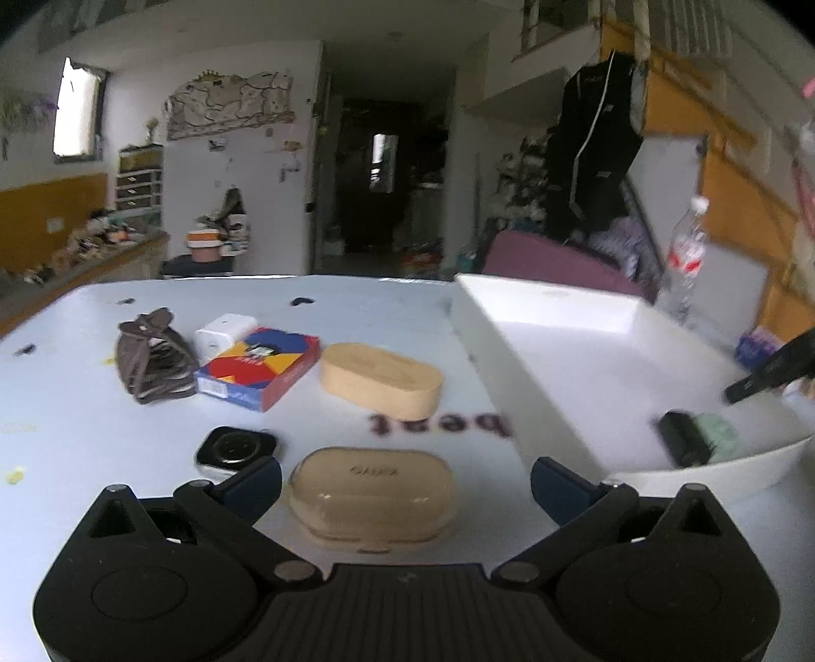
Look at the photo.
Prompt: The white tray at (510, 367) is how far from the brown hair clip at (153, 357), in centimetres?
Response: 25.8

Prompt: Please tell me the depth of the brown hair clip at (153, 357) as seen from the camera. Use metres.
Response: 0.237

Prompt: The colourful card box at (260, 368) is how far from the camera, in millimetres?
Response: 254

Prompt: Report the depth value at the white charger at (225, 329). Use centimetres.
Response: 28.8

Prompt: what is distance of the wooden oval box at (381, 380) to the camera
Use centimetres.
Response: 24.9

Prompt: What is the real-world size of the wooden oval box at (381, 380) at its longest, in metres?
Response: 0.089

